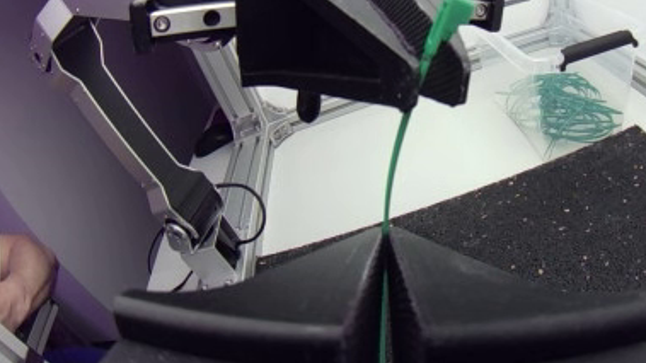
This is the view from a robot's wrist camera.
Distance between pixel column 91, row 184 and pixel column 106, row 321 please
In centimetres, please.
Approximately 57.7 cm.
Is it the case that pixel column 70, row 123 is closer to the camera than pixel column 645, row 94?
no
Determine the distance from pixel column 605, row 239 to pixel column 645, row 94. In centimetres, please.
Straight line: 33.2 cm.
